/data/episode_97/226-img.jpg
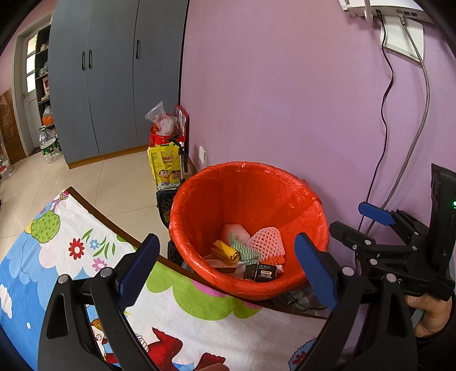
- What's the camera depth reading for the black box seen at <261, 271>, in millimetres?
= 276
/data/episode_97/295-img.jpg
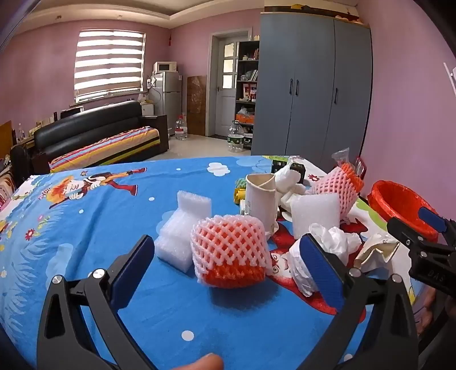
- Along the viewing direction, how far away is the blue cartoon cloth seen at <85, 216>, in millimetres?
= 256
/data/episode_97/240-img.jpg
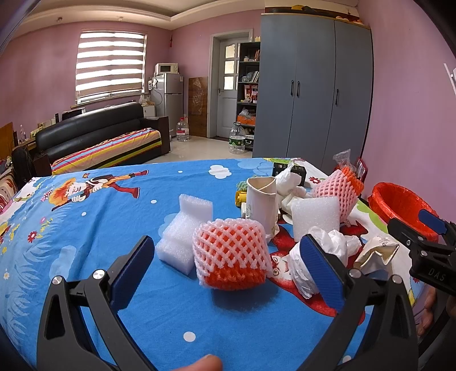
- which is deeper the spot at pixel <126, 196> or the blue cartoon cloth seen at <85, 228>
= spot at pixel <126, 196>
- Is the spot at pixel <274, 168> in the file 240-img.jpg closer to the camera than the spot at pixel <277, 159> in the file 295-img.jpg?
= Yes.
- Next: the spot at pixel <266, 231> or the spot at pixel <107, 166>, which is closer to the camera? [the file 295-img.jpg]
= spot at pixel <266, 231>
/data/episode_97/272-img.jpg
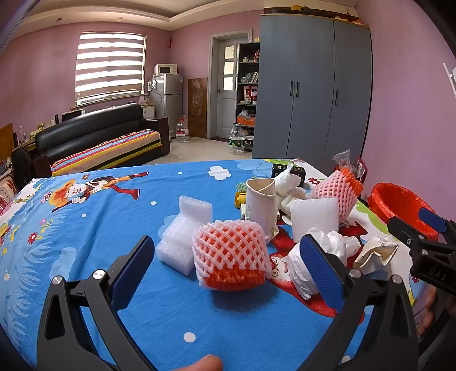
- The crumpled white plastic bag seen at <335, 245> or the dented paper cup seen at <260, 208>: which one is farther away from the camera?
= dented paper cup
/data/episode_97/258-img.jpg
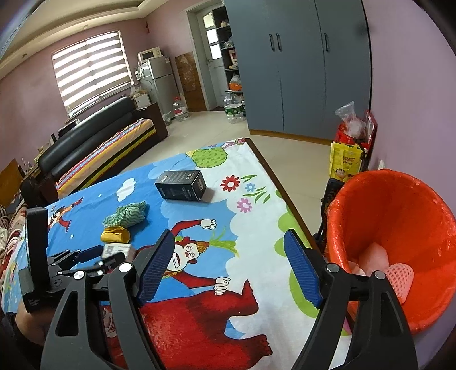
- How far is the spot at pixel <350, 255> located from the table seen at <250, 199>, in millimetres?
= 267
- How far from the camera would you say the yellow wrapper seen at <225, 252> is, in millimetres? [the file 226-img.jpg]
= 333
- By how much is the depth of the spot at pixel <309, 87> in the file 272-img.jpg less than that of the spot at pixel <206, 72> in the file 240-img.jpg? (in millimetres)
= 1383
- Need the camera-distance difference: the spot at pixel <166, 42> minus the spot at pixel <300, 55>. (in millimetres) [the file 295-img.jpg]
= 1421
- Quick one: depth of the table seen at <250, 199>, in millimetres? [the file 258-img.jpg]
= 281
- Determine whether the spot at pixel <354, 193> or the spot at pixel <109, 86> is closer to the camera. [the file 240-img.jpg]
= spot at pixel <354, 193>
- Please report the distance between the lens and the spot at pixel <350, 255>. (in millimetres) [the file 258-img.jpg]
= 298
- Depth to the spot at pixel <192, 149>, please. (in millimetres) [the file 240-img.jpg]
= 2669
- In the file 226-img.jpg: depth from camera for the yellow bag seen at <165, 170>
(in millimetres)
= 1091
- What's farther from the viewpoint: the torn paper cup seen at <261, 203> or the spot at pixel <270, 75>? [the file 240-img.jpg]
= spot at pixel <270, 75>
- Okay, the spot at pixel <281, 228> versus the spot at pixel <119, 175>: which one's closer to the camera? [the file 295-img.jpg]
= spot at pixel <281, 228>
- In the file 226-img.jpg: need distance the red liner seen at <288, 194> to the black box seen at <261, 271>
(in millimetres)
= 164
